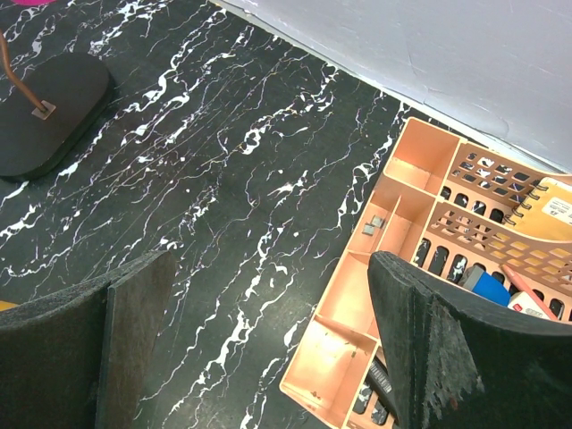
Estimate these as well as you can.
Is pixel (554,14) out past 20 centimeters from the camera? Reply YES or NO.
YES
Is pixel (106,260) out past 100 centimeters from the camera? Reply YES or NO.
NO
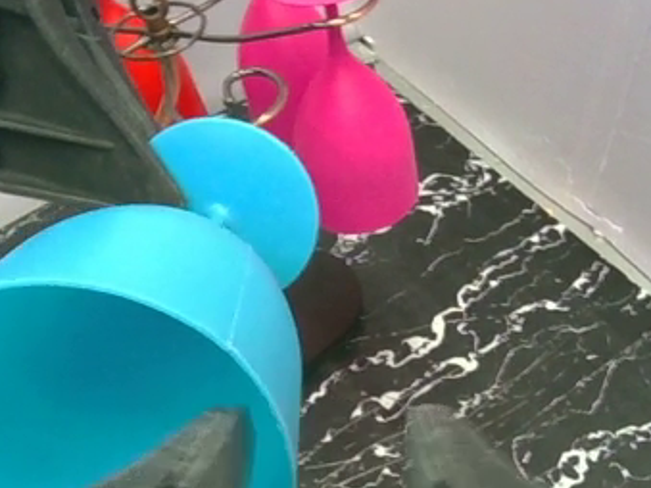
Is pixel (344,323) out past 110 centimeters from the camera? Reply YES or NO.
NO
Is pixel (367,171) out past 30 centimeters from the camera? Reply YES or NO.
YES
